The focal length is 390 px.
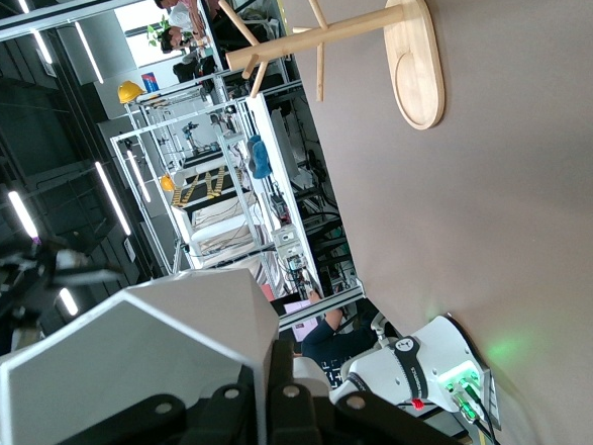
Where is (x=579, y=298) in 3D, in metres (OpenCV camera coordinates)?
(0.347, 0.094, 0.477)

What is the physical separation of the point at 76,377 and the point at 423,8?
607 mm

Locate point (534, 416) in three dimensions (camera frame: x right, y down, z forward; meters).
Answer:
(0.409, 0.332, 0.668)

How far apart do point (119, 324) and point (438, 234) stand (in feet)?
2.329

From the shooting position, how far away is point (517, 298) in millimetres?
598

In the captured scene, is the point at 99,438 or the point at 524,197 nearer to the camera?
the point at 99,438

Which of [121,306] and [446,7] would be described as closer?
[121,306]

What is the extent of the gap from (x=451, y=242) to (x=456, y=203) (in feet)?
0.322

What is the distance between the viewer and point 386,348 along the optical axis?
0.847 m

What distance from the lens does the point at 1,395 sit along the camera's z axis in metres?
0.131

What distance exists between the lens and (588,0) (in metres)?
0.343

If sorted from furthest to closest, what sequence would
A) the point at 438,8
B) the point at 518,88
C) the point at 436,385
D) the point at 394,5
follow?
the point at 436,385 → the point at 394,5 → the point at 438,8 → the point at 518,88

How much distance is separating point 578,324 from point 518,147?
9.36 inches

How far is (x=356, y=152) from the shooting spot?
1.062m

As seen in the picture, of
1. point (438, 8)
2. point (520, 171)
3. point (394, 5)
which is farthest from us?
point (394, 5)

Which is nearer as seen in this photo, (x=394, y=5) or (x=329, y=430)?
(x=329, y=430)

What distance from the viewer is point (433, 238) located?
796 mm

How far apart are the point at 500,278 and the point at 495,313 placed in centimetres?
8.5

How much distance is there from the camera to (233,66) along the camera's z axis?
57.3cm

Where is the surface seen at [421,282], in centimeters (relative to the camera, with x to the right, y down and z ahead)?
(30.3, 14.5, 94.6)

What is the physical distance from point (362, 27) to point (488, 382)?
27.63 inches

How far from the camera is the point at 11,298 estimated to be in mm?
366

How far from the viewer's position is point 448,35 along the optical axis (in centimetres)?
53.5
